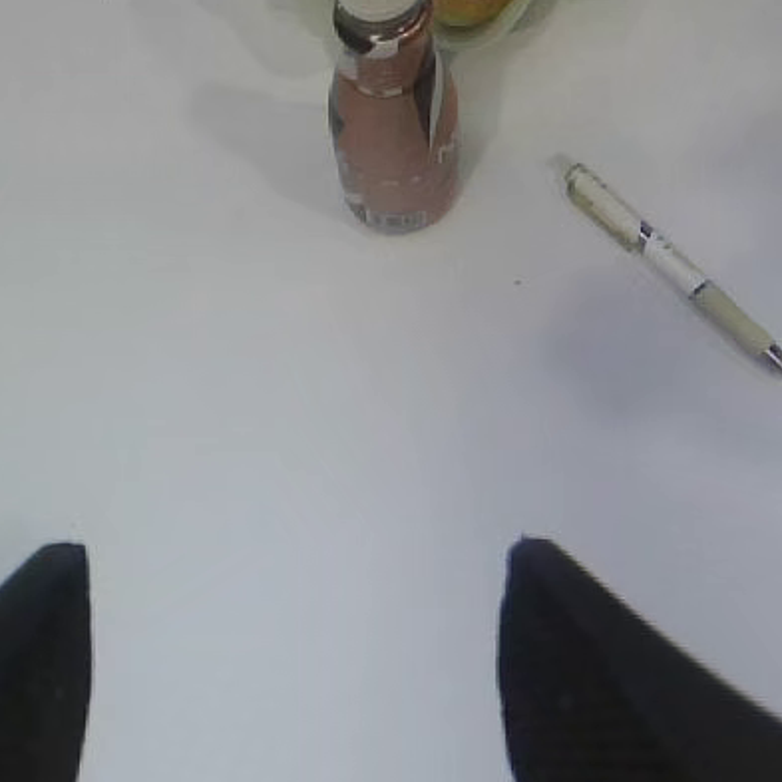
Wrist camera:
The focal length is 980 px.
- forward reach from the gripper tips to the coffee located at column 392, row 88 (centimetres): 30
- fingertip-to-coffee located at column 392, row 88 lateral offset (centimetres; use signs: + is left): -4
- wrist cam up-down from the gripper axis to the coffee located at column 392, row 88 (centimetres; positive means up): 3
